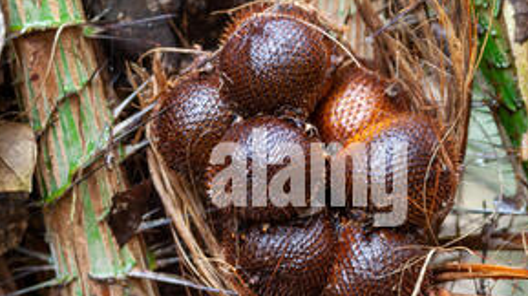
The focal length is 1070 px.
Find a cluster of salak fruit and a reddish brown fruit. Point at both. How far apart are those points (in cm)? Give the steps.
Cluster of salak fruit: at (302, 112), depth ≈ 52.3 cm
Reddish brown fruit: at (401, 165), depth ≈ 50.2 cm
Difference in the image plane ≈ 5.3 cm
Depth difference = 52.3 - 50.2 = 2.1 cm
Total distance = √(difference in the image plane² + depth difference²) = √(5.3² + 2.1²) = 5.7 cm
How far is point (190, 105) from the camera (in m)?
0.53
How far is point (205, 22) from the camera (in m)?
0.59
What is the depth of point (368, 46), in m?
0.59
